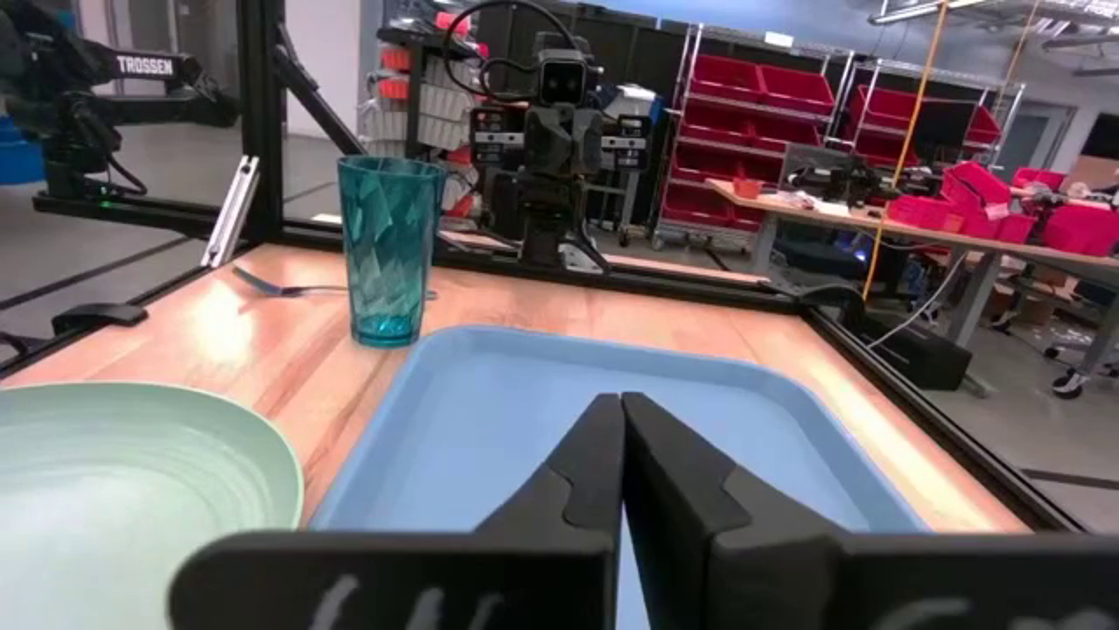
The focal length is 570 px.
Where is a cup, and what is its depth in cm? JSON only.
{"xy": [390, 186], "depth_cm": 44.2}
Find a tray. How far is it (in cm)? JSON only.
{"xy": [495, 385], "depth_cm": 46.2}
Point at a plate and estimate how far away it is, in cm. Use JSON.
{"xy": [149, 469], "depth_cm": 31.5}
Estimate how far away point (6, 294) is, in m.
2.15
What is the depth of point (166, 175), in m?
3.11
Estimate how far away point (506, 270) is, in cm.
73.3
